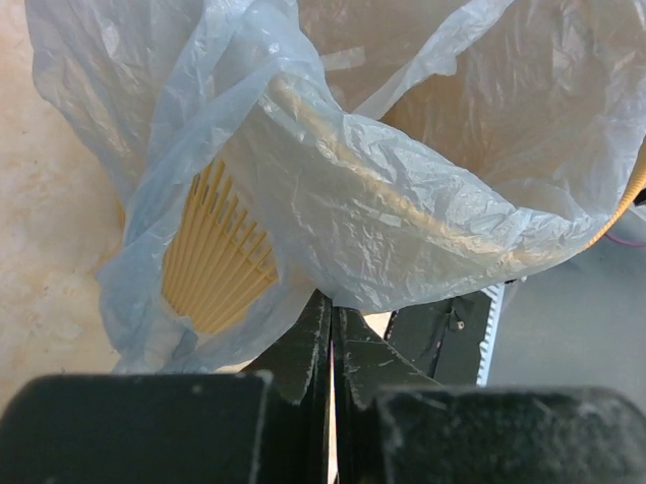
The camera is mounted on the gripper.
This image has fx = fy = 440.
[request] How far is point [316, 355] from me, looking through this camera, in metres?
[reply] 0.092
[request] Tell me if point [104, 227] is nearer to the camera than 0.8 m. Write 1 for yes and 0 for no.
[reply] 1
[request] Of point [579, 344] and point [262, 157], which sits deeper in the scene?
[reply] point [579, 344]
